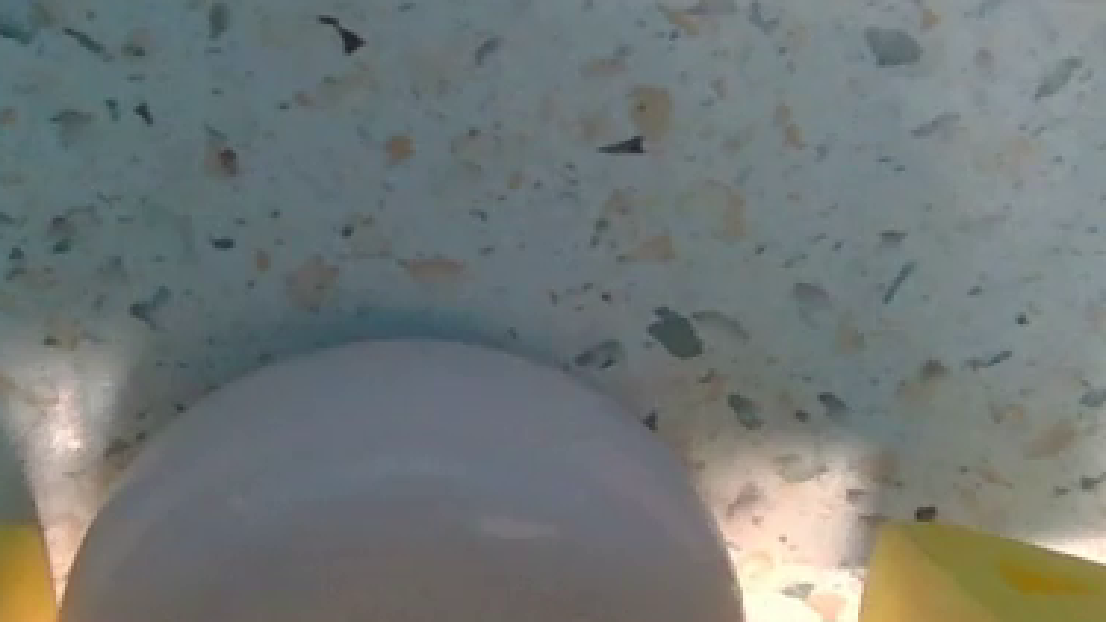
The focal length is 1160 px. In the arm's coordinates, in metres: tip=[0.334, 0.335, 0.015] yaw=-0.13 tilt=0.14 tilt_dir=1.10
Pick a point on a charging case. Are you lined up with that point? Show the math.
Charging case: at (396, 596)
Spot straight below the gripper: (454, 582)
Error right in the picture ≈ -0.005 m
Error up in the picture ≈ 0.013 m
Picture right, in the arm's axes = (cos(yaw), sin(yaw)) = (cos(-0.13), sin(-0.13)) = (0.992, -0.130)
Picture up, in the arm's axes = (-sin(yaw), cos(yaw)) = (0.130, 0.992)
Move = error right × picture right + error up × picture up = -0.005 × (0.992, -0.130) + 0.013 × (0.130, 0.992) = (-0.003, 0.014) m
Target = tip + move = (0.334, 0.335) + (-0.003, 0.014) = (0.331, 0.349) m
Distance to move = √((-0.003)² + 0.014²) = 0.014 m
Lined up (within 0.02 m)? 0.014 < 0.02, so yes
